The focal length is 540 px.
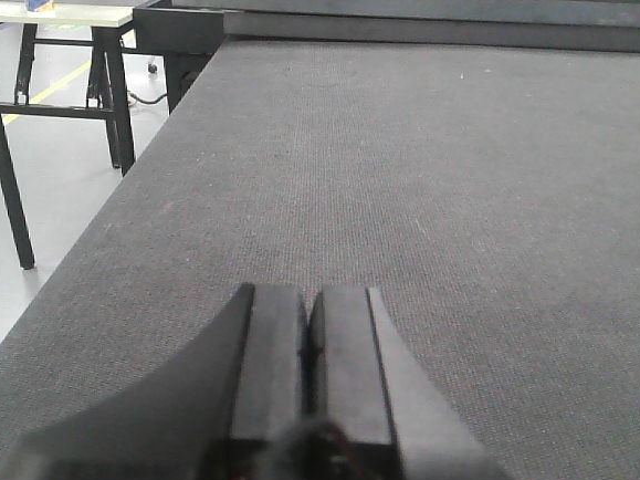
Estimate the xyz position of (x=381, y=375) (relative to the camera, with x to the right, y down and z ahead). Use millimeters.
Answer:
(10, 21, 88)

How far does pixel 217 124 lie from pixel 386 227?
0.896 feet

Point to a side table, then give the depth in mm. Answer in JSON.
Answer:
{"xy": [55, 14], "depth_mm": 1271}

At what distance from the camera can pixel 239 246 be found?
0.373m

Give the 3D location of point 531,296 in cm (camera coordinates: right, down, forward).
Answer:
(12.8, 3.4, 34.2)

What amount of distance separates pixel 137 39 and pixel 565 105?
38.83 inches

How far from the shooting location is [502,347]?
30.1 centimetres

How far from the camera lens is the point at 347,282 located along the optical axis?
342 millimetres

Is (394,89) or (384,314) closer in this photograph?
(384,314)

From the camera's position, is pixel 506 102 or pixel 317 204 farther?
pixel 506 102

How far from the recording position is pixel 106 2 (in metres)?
1.402

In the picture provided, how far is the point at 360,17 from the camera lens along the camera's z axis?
98.9 centimetres

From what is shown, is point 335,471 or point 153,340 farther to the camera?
point 153,340

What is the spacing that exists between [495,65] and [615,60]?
0.250 meters

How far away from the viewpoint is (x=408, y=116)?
63.9cm

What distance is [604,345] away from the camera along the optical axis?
1.008ft

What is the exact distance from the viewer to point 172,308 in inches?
12.33

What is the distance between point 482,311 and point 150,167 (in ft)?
1.042
